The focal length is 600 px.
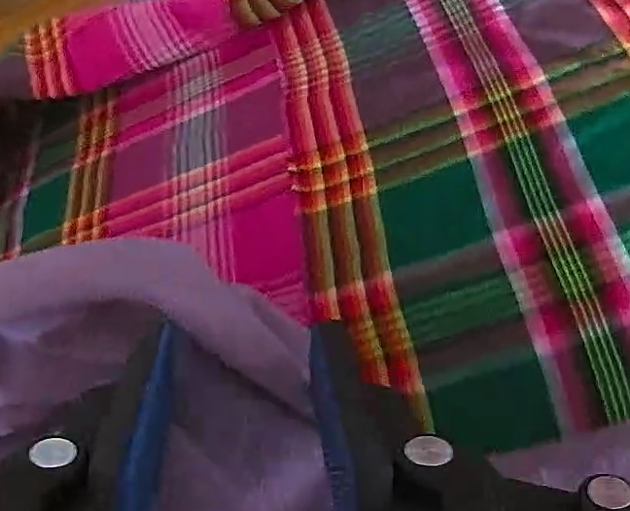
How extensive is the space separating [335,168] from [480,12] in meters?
0.10

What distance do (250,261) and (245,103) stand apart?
0.09m

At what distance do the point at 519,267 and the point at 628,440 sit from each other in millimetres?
71

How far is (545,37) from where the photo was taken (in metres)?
0.22

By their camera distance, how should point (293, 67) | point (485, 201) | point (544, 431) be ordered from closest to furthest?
point (544, 431), point (485, 201), point (293, 67)

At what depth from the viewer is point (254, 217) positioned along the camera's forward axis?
0.24 m

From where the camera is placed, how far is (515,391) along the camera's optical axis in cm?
17.5

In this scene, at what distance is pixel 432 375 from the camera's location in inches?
7.40

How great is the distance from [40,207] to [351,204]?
0.599 feet

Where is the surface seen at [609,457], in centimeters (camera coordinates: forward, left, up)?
(14.0, -7.9, -5.5)

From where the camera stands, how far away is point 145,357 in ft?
0.34

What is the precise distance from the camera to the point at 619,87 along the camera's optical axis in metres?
0.20

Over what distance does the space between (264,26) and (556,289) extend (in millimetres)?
201

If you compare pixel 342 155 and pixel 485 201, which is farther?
pixel 342 155

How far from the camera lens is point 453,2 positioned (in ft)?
0.83

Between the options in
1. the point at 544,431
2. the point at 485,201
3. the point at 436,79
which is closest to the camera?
the point at 544,431

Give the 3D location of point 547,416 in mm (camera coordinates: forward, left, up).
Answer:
(167, -70, -49)

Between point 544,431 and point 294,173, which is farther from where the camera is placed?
point 294,173

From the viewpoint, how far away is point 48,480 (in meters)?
0.07

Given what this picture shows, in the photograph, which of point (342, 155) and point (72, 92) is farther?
point (72, 92)

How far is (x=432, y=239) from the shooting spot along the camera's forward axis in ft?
0.68

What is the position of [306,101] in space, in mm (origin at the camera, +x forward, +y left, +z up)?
(261, 3, 68)

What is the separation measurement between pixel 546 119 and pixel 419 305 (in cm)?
8.4
